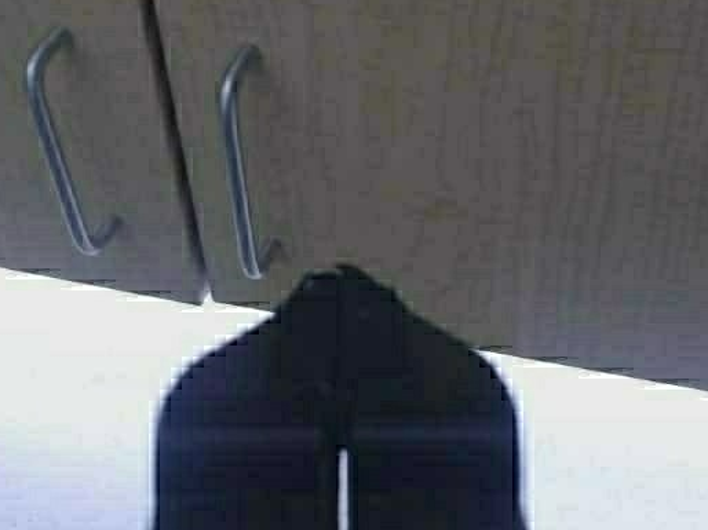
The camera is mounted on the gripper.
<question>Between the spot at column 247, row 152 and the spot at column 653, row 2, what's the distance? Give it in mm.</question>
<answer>170 mm</answer>
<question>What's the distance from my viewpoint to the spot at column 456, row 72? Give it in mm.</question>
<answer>317 mm</answer>
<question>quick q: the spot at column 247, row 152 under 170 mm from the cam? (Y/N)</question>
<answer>N</answer>
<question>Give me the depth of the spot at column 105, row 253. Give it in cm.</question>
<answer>43 cm</answer>
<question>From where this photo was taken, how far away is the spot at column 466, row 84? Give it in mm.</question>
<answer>319 mm</answer>
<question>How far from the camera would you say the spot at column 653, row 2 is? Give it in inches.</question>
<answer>11 in</answer>
